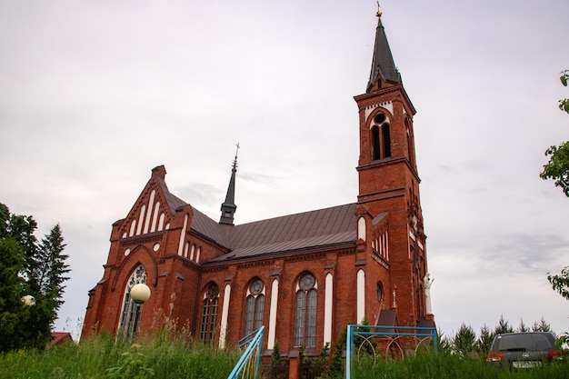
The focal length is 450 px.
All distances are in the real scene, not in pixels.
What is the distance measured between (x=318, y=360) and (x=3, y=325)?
497 inches

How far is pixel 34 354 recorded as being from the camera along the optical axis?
46.9ft

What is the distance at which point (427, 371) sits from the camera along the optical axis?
10.2 metres

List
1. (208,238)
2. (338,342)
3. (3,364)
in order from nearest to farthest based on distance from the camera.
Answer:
(3,364) → (338,342) → (208,238)

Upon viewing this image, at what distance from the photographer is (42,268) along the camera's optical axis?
39812 mm

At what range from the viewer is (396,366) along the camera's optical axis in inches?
429

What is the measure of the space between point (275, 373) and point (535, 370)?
13.5 metres

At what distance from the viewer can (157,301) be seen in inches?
1096

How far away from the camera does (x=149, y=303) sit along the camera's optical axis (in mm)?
28609

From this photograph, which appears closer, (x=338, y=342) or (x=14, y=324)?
(x=14, y=324)

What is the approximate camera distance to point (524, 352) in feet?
40.5

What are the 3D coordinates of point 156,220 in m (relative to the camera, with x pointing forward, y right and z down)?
(31.62, -8.89, 2.15)

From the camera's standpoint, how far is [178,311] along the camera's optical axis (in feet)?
93.2

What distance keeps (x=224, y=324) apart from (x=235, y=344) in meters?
1.95

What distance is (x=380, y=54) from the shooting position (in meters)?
36.6

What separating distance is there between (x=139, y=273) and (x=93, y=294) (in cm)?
379

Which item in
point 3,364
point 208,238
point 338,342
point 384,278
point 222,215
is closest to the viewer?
point 3,364

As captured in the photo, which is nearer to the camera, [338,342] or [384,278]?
[338,342]

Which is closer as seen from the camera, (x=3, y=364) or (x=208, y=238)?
(x=3, y=364)

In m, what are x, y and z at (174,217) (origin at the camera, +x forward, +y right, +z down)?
(30.62, -7.39, 1.90)

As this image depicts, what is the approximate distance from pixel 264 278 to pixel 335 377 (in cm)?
1438

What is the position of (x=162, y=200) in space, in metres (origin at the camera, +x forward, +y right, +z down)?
(31.92, -8.59, 0.77)

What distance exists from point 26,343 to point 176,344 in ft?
21.6
